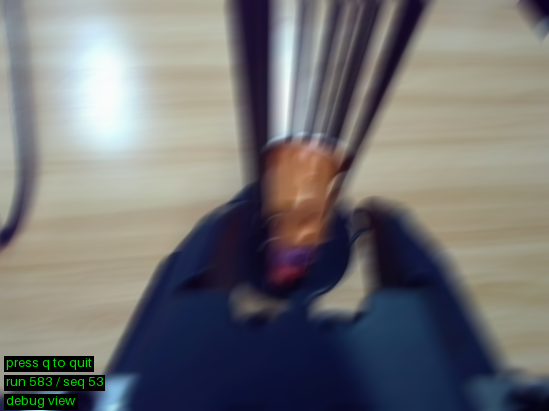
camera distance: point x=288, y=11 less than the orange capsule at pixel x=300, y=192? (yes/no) No
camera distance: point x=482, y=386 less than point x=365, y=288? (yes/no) Yes
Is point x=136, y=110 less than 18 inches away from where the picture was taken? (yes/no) Yes
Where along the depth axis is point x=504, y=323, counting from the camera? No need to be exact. 9 inches
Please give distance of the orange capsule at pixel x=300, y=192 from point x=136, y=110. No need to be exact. 10 inches
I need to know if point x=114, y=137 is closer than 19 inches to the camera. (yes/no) Yes
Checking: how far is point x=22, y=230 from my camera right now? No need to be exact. 10 inches
